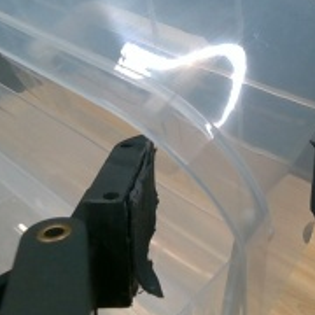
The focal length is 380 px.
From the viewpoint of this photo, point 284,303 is three hundred fifty-eight millimetres away.
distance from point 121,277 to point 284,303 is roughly three hundred thirty millimetres
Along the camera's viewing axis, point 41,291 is fifty-six millimetres out.
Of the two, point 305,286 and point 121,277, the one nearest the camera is point 121,277.
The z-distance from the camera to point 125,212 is seventy-three millimetres.
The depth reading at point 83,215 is seventy-five millimetres.
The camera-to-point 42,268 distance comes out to sixty-one millimetres.
